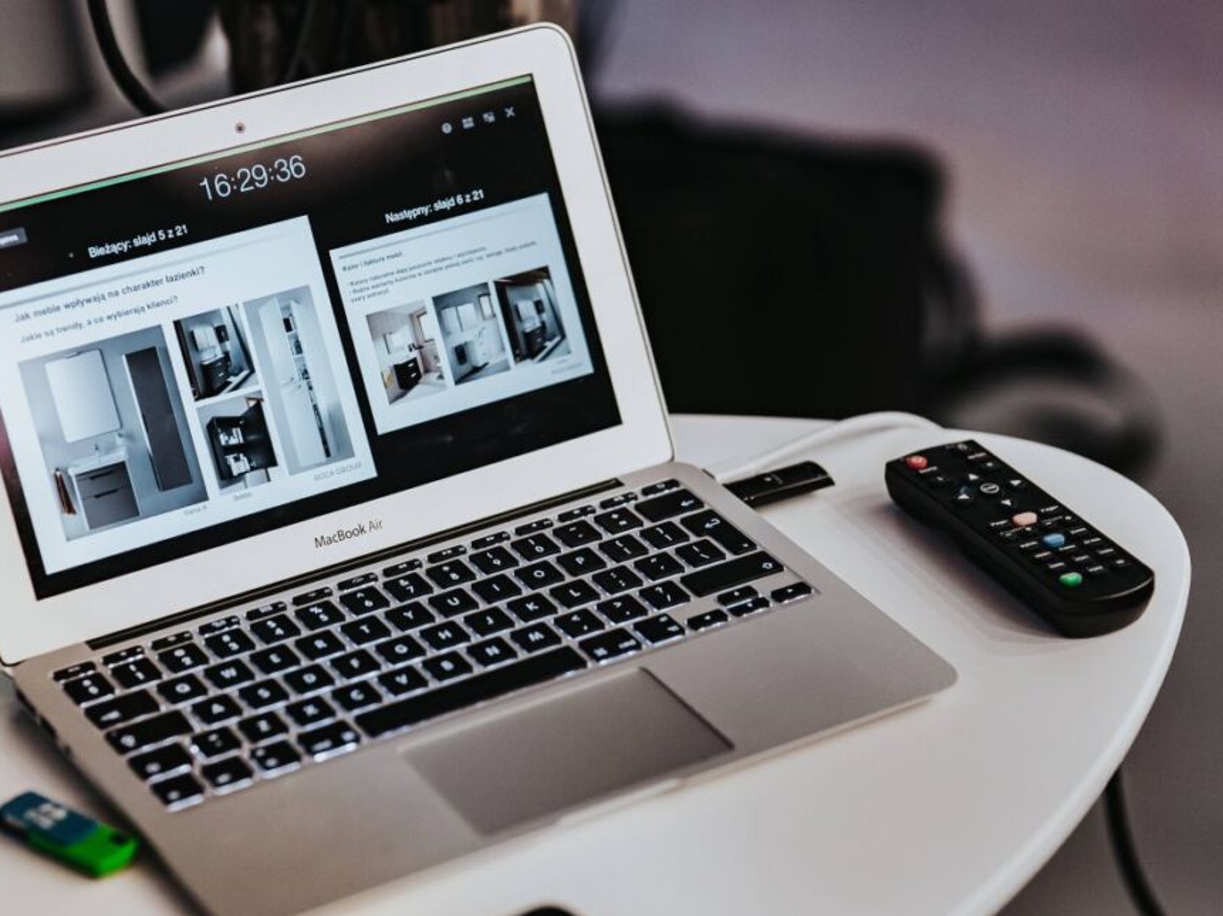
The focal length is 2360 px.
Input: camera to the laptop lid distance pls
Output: 0.942 m.
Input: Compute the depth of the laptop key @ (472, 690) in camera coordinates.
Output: 0.875 m.
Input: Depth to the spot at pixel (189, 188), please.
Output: 0.936 m.
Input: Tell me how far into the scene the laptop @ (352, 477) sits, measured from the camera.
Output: 0.955 m.
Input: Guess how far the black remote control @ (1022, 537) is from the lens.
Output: 0.948 m.
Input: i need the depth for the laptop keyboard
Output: 0.896 m.
